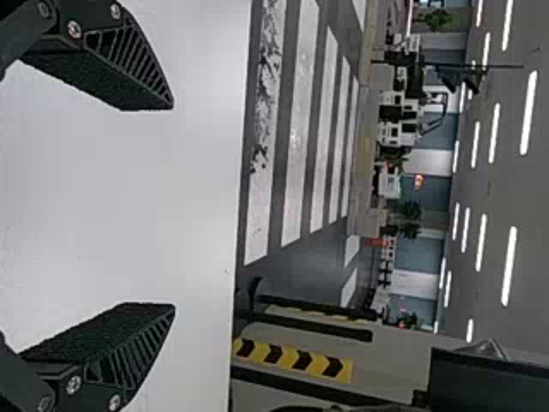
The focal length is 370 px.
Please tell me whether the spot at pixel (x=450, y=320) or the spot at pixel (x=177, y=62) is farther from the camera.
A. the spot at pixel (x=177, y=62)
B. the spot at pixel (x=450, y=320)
B
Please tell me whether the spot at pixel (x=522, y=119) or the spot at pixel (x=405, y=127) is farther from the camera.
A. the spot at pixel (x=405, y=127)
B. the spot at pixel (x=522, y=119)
A
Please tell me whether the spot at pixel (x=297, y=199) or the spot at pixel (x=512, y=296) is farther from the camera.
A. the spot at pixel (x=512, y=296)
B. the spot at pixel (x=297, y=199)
A
